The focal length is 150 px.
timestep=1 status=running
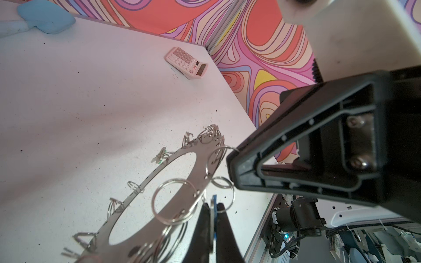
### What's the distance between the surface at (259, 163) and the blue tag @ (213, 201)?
4.1 centimeters

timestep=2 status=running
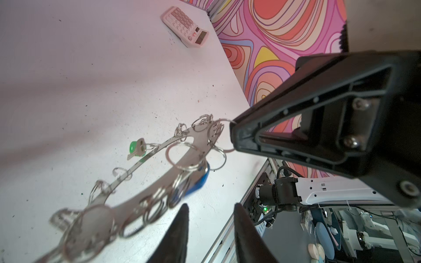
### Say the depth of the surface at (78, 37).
28.7 centimeters

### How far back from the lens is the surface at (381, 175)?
8.2 centimeters

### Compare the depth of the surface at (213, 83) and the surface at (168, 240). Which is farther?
the surface at (213, 83)

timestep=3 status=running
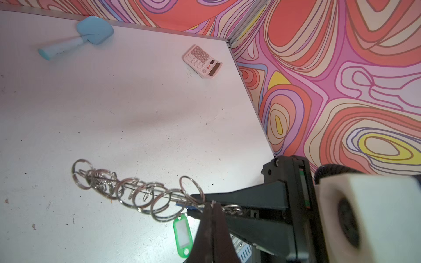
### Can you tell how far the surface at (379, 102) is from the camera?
47.5 centimeters

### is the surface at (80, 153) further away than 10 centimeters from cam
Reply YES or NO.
YES

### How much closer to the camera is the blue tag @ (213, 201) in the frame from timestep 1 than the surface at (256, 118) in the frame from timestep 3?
65.3 centimeters

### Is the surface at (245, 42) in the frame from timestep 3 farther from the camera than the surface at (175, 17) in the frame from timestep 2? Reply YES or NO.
YES

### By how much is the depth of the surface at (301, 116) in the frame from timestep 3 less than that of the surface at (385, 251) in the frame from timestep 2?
24.3 centimeters

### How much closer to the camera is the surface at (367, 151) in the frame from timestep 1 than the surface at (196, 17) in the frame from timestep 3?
55.7 centimeters

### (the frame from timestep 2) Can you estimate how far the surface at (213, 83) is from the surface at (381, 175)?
51.6 centimeters

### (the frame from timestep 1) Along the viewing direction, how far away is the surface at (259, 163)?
7.7 centimeters

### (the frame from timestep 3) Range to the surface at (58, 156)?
32.6 centimeters

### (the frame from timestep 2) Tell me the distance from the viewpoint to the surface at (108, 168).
25.8 centimeters

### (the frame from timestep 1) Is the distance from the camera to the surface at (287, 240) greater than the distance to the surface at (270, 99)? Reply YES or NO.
NO

